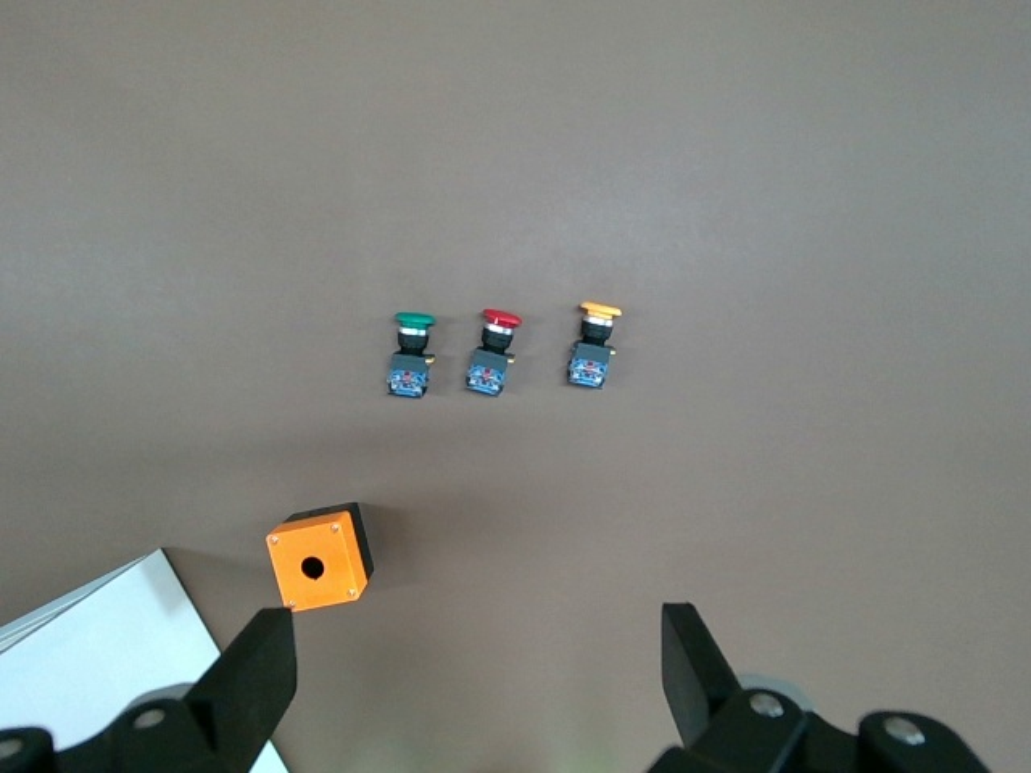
<question>How wide is the orange box where the fingers would close on it?
[a] 0.7 inches
[b] 3.5 inches
[c] 7.6 inches
[d] 1.6 inches</question>
<answer>[b] 3.5 inches</answer>
<question>Tell me how far into the scene the orange box sits, measured from the camera.
[a] 22.7 inches
[b] 40.2 inches
[c] 12.9 inches</question>
<answer>[a] 22.7 inches</answer>
